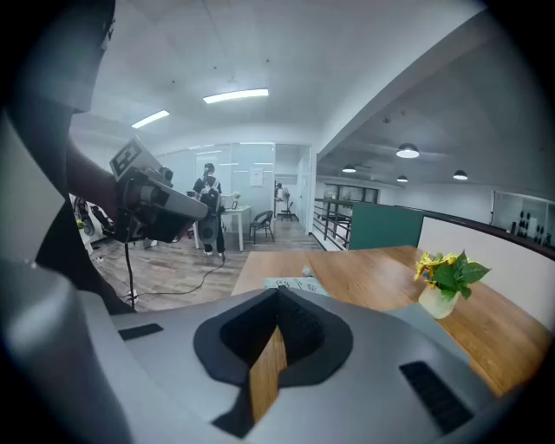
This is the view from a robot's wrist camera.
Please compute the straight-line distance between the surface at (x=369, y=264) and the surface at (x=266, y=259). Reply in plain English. As the crow flies, the surface at (x=369, y=264) to the surface at (x=266, y=259) is 0.45m.
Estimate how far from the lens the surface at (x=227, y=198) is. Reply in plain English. The surface at (x=227, y=198) sits 2.12m from the camera.
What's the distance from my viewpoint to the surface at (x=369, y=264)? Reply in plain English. The distance from the camera to the surface at (x=369, y=264) comes out to 0.48m.
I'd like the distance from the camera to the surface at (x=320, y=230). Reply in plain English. Seen from the camera, the surface at (x=320, y=230) lies at a depth of 3.04m.
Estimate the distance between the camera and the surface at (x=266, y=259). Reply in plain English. The distance between the lens and the surface at (x=266, y=259) is 0.55m.
